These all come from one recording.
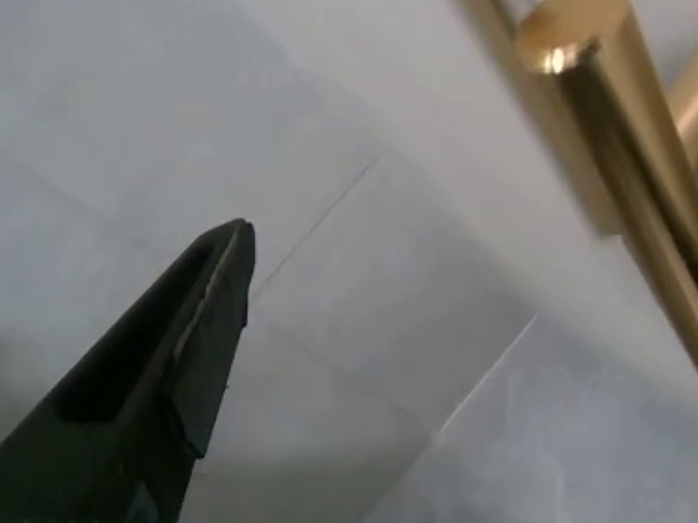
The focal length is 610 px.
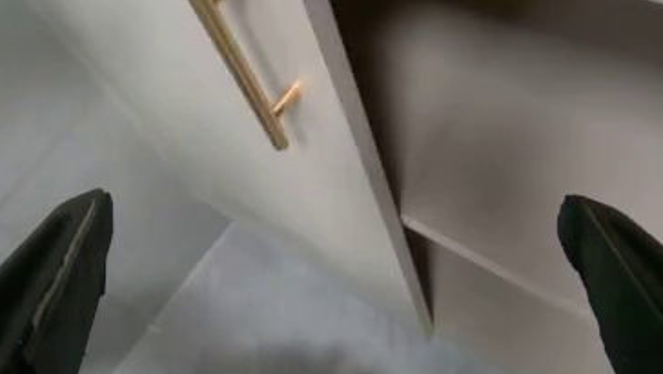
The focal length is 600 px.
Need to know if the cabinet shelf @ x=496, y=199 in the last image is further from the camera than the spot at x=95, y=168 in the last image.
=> no
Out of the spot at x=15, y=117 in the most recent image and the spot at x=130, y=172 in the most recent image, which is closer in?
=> Looking at the spot at x=15, y=117 in the most recent image and the spot at x=130, y=172 in the most recent image, what sits nearer the lens is the spot at x=15, y=117 in the most recent image.
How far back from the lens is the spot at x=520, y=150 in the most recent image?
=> Seen from the camera, the spot at x=520, y=150 in the most recent image lies at a depth of 55.2 centimetres.
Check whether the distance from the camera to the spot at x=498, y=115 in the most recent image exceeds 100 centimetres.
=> no
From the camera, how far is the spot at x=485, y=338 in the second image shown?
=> The camera is separated from the spot at x=485, y=338 in the second image shown by 73.1 centimetres.
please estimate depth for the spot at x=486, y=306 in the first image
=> Measured from the camera, the spot at x=486, y=306 in the first image is 73.3 centimetres away.
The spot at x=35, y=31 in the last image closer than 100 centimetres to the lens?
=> yes
